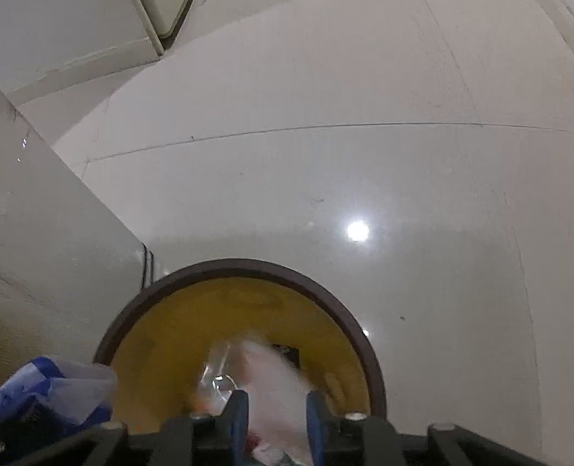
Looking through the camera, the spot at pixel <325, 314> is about 0.314 m away.
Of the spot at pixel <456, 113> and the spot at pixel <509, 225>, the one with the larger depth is the spot at pixel <456, 113>.
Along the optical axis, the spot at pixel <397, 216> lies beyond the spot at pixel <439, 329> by 0.092 m.
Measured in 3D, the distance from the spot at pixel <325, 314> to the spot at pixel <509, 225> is 0.441 m.
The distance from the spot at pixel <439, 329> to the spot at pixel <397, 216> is 0.190 m.
